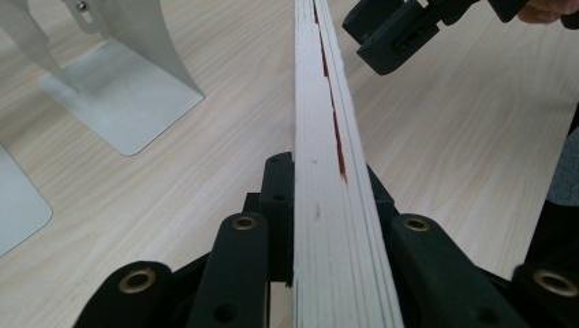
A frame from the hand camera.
Prompt: Need the camera-distance difference: the spot at 530,178 minus the spot at 369,231. Use mm. Digits only.
Response: 164

Prompt: From where this photo was taken, how far away is the spot at 408,114 (mm)? Digits only.
Response: 268

Prompt: From the camera, how far is the spot at 63,279 (mm)? Digits only.
Response: 187

Prompt: depth from camera for the spot at 463,226
Use mm. Digits only.
Response: 215

Prompt: Estimate how far from the lens the spot at 246,157 is. Use mm. Digits only.
Response: 238

Prompt: From the camera, how far is the spot at 490,183 (mm)? Digits only.
Response: 233

